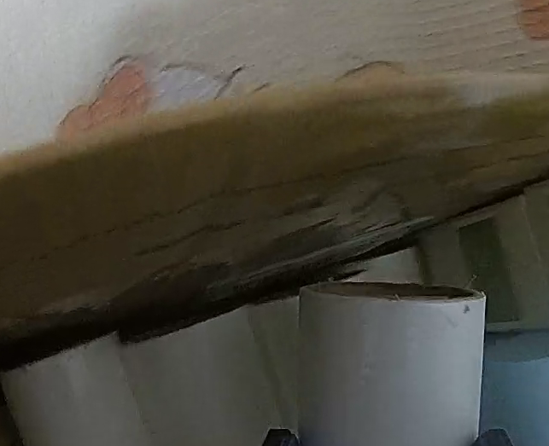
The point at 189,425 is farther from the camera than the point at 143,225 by 7.7 cm.
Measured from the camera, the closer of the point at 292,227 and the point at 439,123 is the point at 439,123.
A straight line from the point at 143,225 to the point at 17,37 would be 20.5 cm long.
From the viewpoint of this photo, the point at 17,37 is 22.4 cm away.
